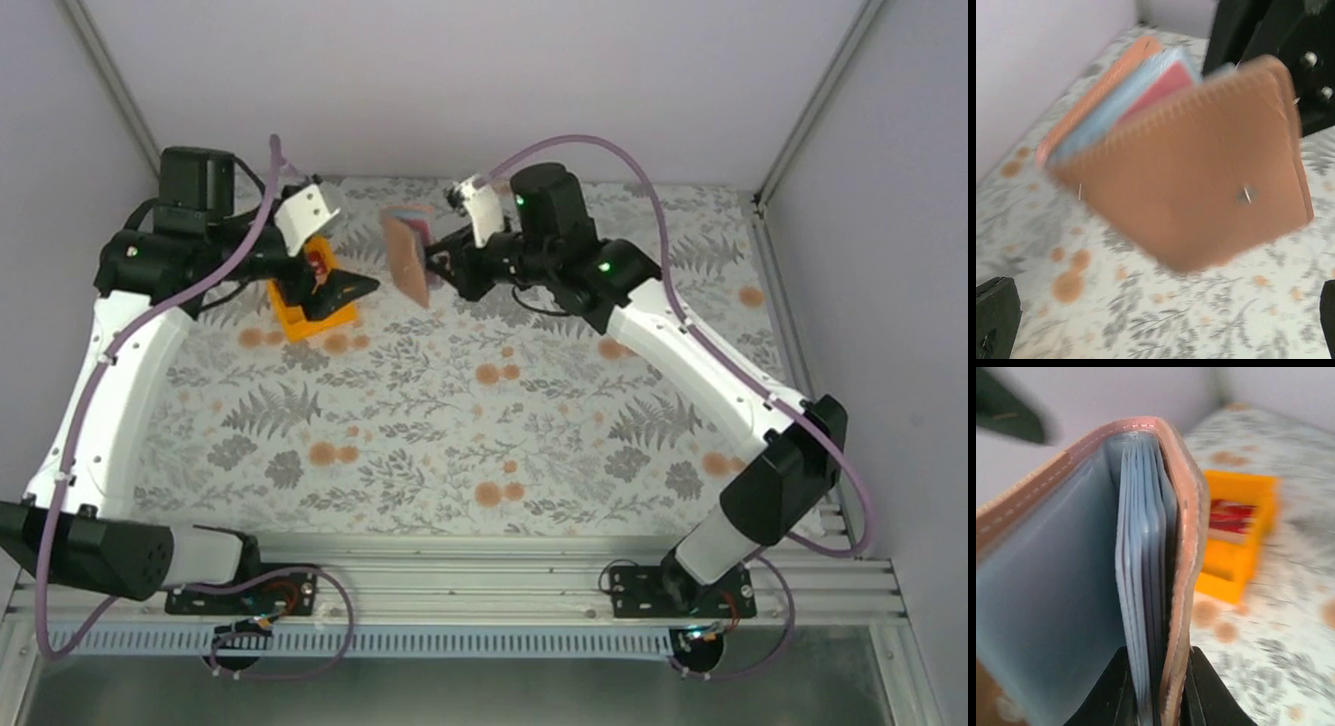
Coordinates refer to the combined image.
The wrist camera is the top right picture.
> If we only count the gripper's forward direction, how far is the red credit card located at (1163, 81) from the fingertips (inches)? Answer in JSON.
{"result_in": 2.1}
